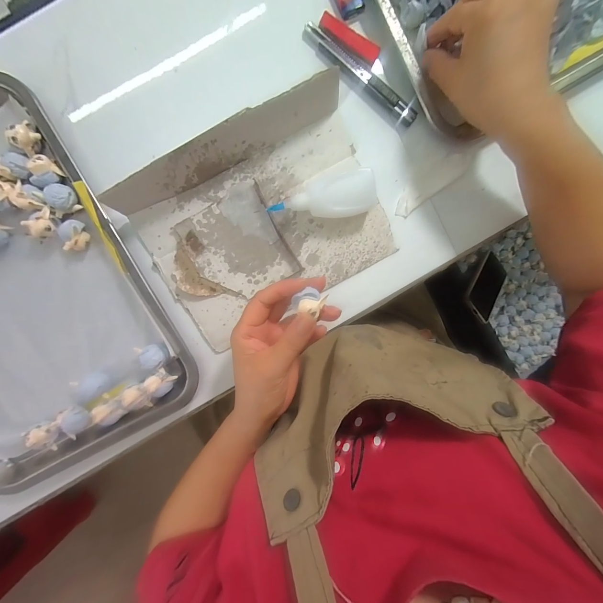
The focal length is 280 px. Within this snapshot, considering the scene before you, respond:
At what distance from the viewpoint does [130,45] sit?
0.30m

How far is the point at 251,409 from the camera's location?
237 millimetres

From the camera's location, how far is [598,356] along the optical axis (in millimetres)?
215

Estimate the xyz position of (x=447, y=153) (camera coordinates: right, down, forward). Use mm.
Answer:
(151, -153, 293)

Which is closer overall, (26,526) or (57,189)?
(57,189)

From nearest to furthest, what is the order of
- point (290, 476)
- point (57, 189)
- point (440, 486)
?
point (440, 486), point (290, 476), point (57, 189)

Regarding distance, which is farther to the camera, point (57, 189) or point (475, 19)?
point (57, 189)

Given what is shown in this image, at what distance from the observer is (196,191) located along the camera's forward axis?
28.4 centimetres

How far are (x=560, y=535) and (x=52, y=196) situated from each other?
0.44 meters

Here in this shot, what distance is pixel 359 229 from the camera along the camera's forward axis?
30.1cm

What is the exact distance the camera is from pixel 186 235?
28.6 cm

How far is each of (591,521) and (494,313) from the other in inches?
24.72

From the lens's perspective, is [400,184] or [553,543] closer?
[553,543]

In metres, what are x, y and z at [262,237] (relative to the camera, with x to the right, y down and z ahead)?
(-0.041, -0.067, 0.293)

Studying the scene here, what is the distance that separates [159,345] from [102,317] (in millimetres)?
66

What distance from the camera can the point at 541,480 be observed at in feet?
0.54

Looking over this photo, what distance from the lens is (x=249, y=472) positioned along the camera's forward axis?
9.42 inches

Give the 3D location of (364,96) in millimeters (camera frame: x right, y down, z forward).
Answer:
(64, -206, 284)

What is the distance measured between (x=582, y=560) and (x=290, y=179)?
1.086 ft

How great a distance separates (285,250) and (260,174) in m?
0.08

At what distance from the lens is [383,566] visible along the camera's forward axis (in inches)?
6.53

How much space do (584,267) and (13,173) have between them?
531 mm

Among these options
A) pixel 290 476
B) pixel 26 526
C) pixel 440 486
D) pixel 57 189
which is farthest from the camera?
pixel 26 526
